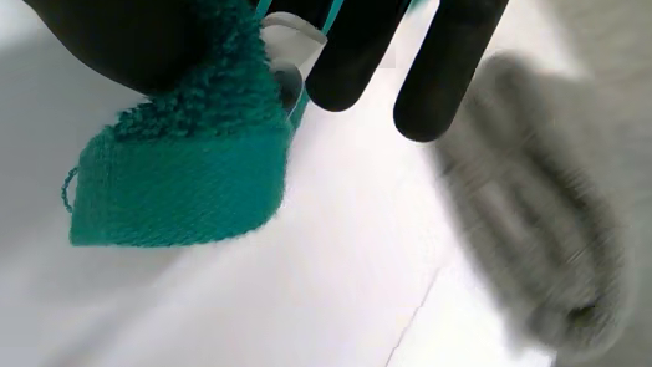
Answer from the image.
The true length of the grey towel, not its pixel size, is 183 mm.
